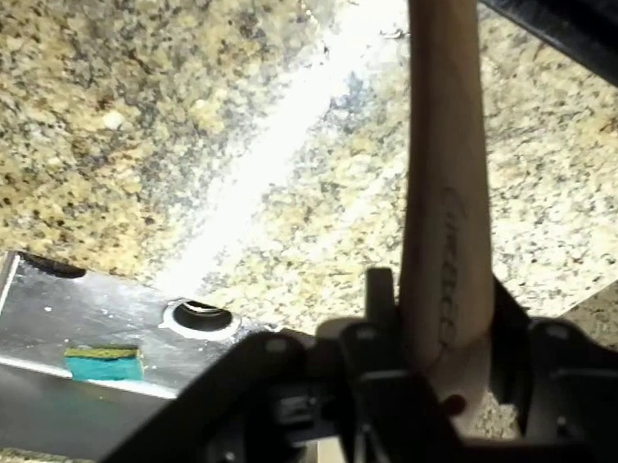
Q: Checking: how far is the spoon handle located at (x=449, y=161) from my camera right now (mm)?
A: 144 mm
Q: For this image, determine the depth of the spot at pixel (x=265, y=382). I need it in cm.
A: 10.8 cm
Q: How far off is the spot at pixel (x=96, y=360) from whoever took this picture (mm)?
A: 971 mm
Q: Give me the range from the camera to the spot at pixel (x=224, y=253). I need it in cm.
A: 53.9 cm
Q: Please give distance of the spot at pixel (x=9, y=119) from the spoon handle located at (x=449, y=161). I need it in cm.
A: 37.4 cm
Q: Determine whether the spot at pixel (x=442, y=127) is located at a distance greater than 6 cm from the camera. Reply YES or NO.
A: YES
